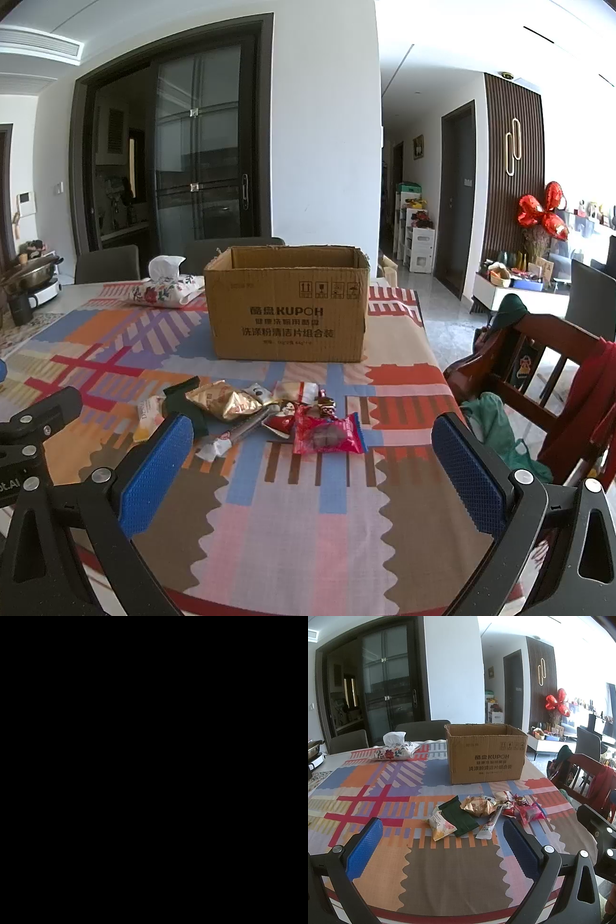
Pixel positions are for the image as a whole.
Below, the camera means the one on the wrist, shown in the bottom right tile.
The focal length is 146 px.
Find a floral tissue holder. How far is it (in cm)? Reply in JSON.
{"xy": [395, 752], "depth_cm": 60.1}
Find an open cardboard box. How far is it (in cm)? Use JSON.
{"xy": [486, 753], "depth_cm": 38.0}
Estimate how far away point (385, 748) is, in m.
0.624
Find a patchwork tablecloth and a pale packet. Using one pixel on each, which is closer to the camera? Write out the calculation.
Patchwork tablecloth: pixel (369, 803), depth ≈ 38.1 cm
Pale packet: pixel (440, 825), depth ≈ 27.9 cm
Depths: 27.9 < 38.1
Closer to the camera: pale packet
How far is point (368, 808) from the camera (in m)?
0.361
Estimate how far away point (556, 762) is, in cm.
57.1
